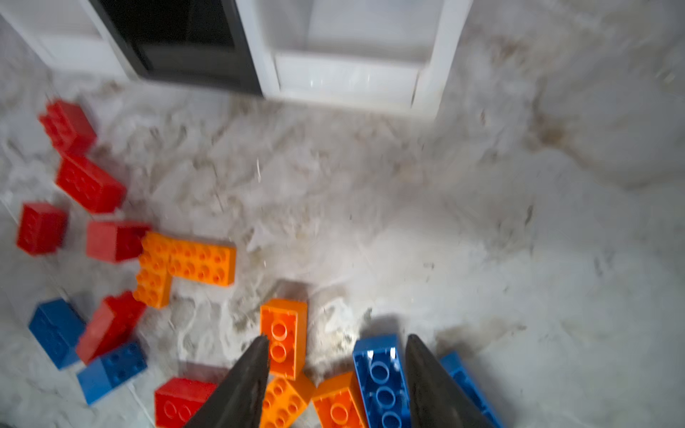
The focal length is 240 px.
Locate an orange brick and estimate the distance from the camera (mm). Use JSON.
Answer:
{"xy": [284, 334], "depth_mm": 183}

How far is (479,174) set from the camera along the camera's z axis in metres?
0.166

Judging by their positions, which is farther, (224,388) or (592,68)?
(592,68)

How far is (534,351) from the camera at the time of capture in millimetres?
159

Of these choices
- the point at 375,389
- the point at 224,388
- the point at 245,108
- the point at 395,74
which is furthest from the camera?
the point at 245,108

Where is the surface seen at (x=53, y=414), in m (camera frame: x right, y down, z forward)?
(-0.343, 0.229, 0.288)

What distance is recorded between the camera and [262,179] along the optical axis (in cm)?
21.0

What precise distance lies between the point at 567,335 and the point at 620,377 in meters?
0.034

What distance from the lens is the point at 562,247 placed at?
0.155 meters

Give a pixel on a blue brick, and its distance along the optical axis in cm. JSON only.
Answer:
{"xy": [382, 373], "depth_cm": 16.4}

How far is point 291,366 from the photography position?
0.598 ft

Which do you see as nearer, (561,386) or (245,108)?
(561,386)

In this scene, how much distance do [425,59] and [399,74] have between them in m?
0.051

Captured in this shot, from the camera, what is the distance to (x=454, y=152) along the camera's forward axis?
170mm

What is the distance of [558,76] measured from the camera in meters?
0.154

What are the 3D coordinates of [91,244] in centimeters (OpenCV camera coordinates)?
(-22.8, 2.8, 22.2)

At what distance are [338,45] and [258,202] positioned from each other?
0.136 m

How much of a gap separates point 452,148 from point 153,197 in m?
0.278

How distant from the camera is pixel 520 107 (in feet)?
0.524
